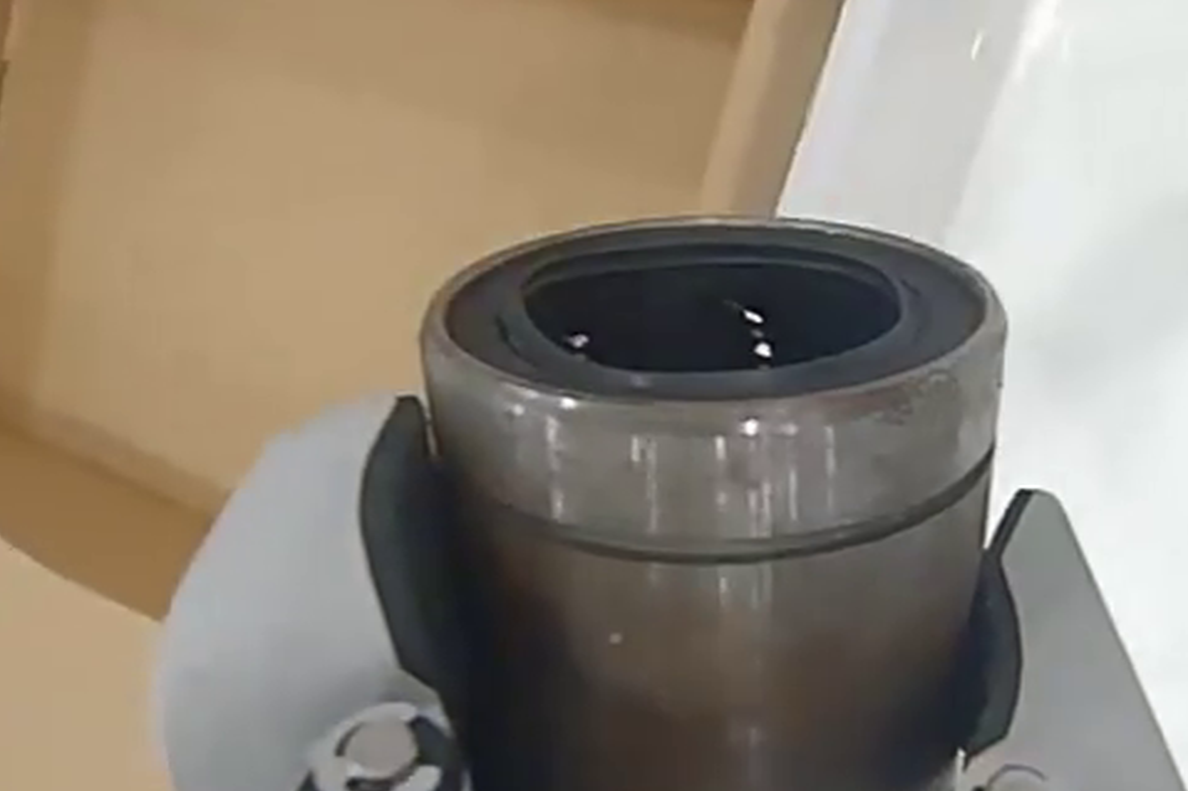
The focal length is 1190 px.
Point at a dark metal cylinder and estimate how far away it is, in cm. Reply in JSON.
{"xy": [708, 593], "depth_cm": 9.2}
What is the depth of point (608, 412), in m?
0.087
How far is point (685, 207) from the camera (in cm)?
32.9
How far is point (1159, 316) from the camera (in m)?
0.289
